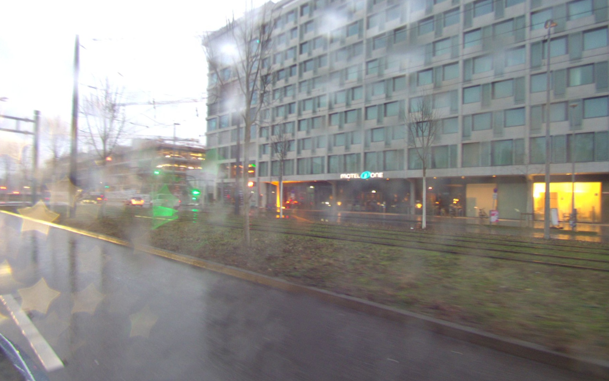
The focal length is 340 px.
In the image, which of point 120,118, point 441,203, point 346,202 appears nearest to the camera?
point 120,118

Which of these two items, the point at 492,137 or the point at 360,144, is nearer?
the point at 492,137

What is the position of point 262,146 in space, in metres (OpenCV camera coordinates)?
(-7.05, -7.07, 56.10)

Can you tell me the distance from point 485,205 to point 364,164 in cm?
1712

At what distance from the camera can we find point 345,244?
9.41 metres

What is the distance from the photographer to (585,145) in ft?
100

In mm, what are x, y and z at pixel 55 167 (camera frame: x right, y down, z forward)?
(-16408, -1499, 21769)

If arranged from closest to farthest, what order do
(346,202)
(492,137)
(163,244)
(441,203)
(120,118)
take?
(163,244) < (120,118) < (492,137) < (441,203) < (346,202)

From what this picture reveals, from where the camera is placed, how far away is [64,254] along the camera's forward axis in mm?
8005

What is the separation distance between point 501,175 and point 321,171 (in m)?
21.7

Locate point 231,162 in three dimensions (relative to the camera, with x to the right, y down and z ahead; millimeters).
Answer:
(-14081, -5236, 64702)

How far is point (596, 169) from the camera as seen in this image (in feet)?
93.6

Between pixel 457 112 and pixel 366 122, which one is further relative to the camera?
pixel 366 122

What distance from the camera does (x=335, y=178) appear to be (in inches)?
1798

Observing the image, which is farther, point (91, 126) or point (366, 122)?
point (366, 122)

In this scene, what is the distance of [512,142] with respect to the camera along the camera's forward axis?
108ft

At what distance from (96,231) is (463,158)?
111 feet

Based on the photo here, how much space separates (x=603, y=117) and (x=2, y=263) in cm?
3801

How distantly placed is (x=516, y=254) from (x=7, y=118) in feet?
102

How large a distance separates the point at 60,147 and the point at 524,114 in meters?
37.9

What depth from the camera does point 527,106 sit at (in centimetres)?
3177

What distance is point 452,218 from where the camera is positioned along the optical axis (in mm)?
35887

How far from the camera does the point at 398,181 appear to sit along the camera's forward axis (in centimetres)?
4225
